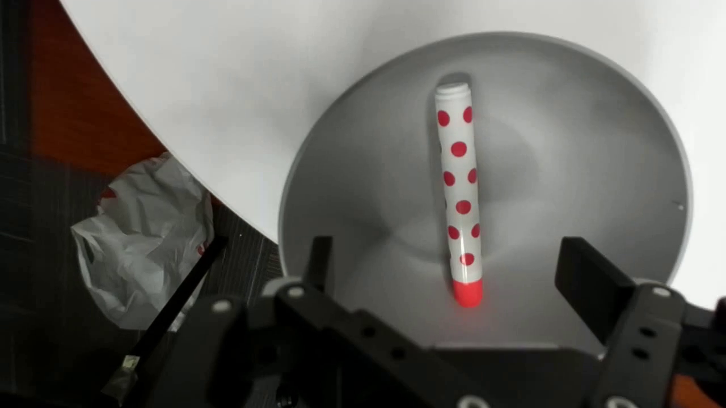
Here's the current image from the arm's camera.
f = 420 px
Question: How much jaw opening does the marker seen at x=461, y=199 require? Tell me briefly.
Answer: Maybe 0.017 m.

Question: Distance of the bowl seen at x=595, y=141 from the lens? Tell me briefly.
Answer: Roughly 0.202 m from the viewpoint.

